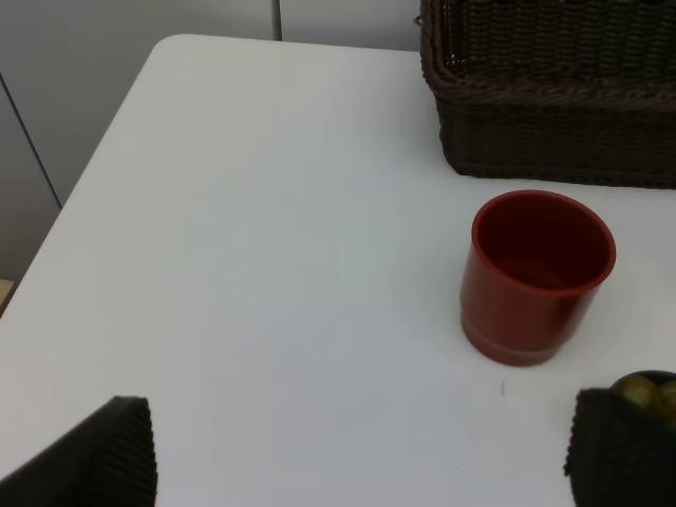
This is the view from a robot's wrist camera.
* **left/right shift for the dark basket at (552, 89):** 0.14 metres right
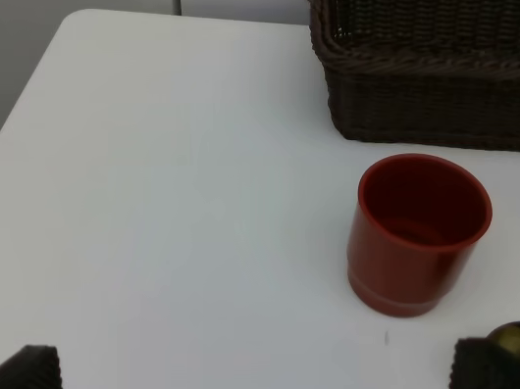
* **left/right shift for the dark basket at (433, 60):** 0.14 metres right
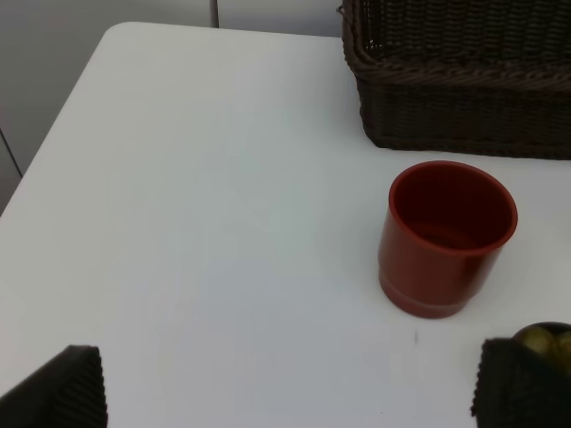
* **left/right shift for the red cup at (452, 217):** 0.13 metres right
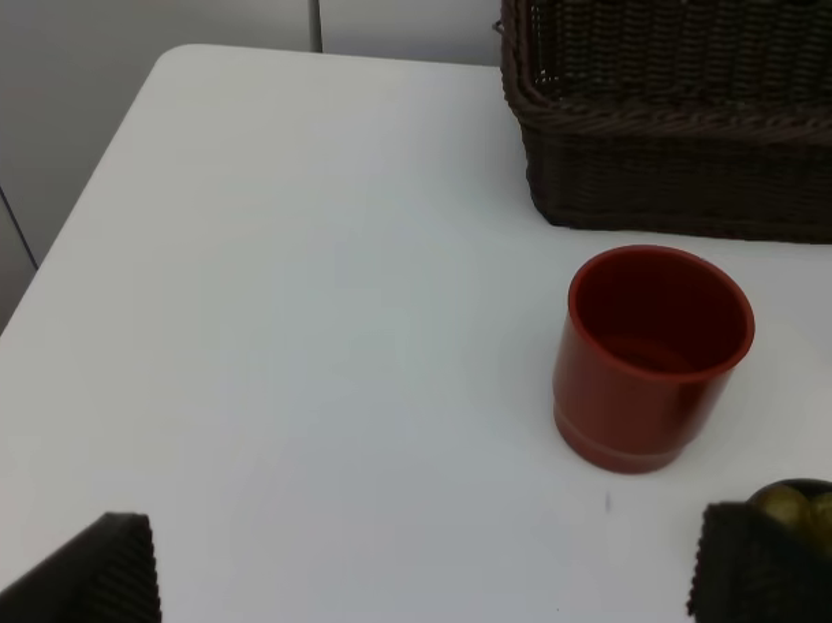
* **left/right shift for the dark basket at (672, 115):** 0.14 metres right
